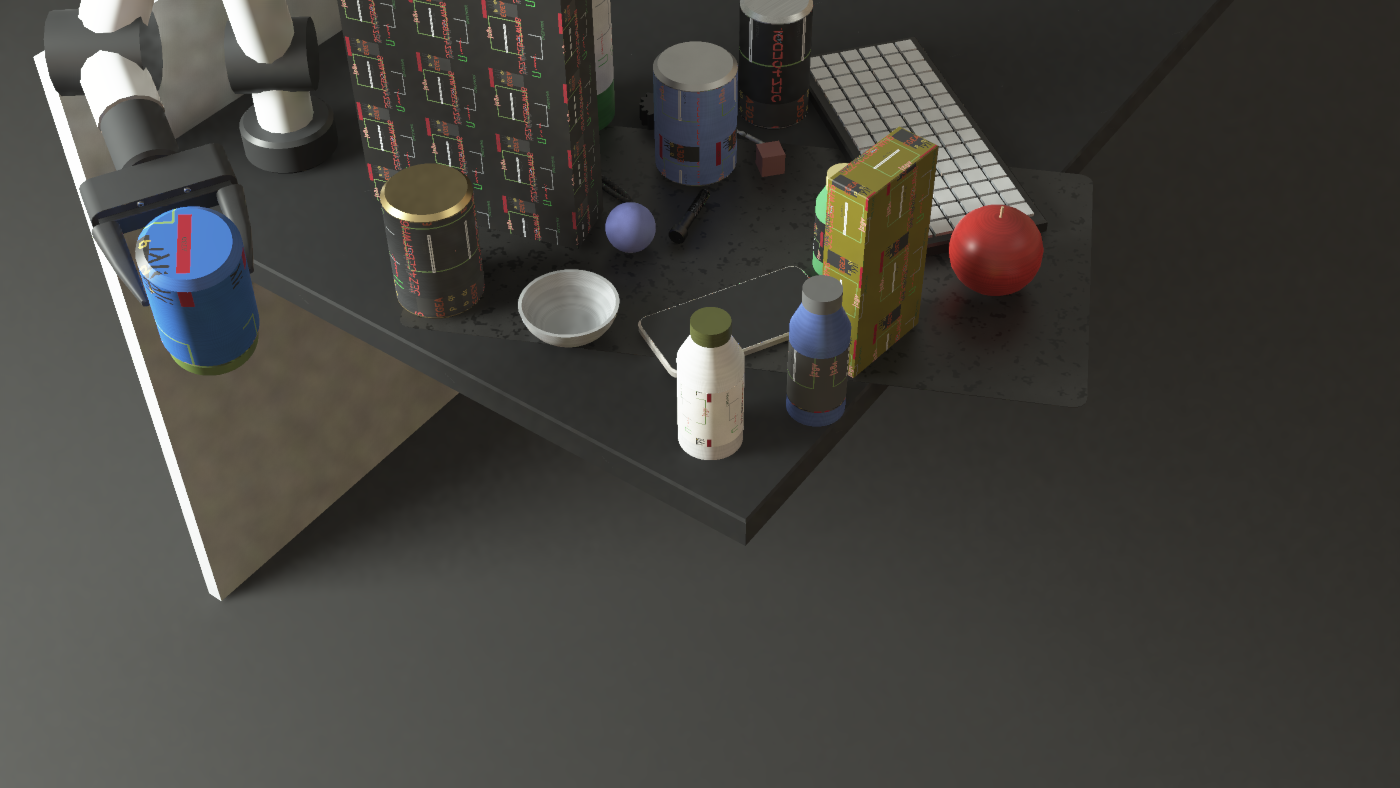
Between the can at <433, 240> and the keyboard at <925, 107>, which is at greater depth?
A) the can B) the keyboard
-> B
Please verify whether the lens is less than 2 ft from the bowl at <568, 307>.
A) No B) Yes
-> A
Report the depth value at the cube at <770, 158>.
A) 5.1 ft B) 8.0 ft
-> A
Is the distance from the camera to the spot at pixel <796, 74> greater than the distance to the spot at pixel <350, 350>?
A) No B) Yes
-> A
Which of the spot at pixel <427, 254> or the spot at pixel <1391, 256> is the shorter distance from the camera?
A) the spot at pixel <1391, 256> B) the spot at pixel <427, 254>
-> B
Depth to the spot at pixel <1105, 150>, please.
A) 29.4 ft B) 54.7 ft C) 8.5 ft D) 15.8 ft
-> C
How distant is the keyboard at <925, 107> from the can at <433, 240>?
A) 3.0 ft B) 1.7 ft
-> B
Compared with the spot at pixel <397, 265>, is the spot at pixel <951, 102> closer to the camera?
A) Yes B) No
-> B
